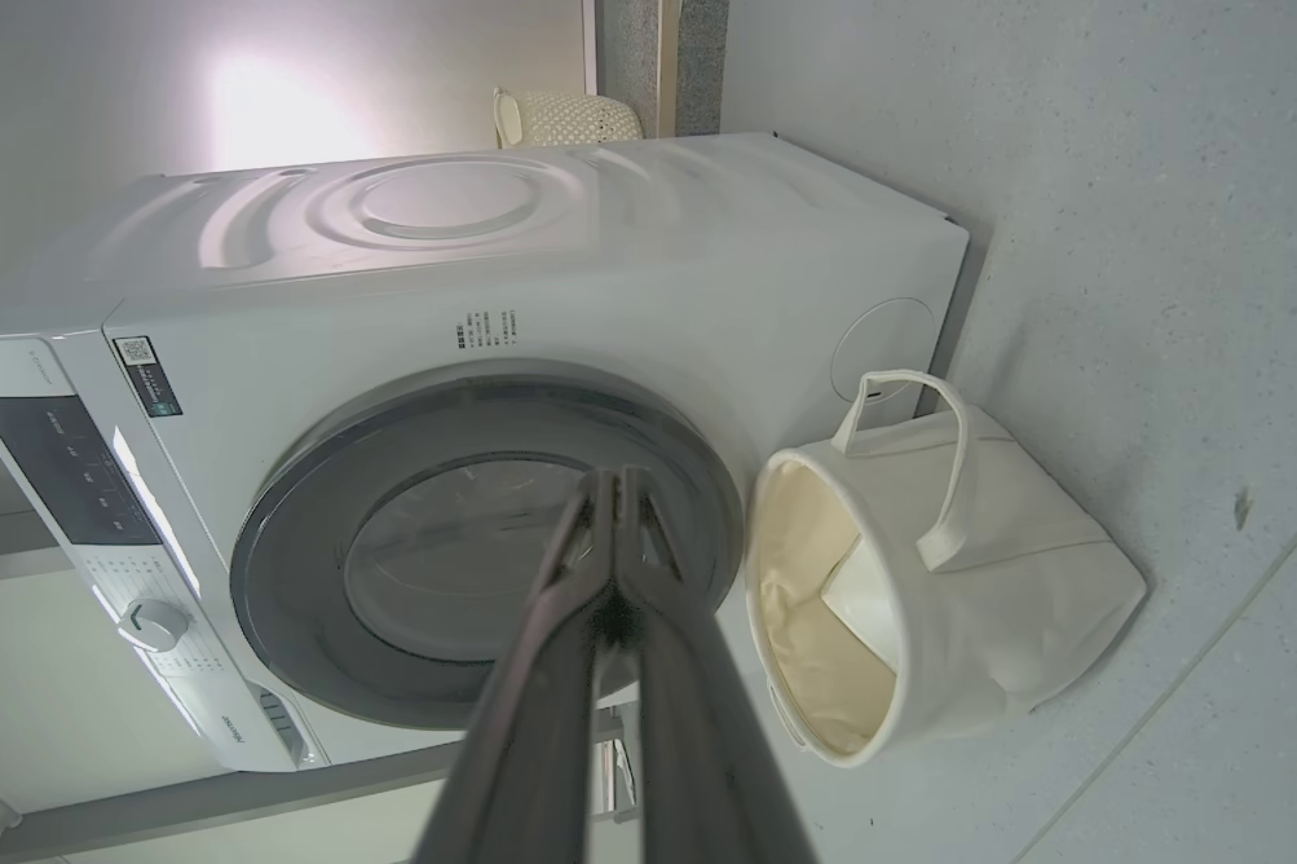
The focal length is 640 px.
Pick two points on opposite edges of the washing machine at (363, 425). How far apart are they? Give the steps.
Actual size ~ 84.2 cm
Edge pixels: (77, 570), (861, 176)
Size in pixels = sqrt((861 - 77)**2 + (570 - 176)**2) = 877 px
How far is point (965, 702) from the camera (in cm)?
46.4
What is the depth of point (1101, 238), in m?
0.47
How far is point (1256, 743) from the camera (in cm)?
38.8
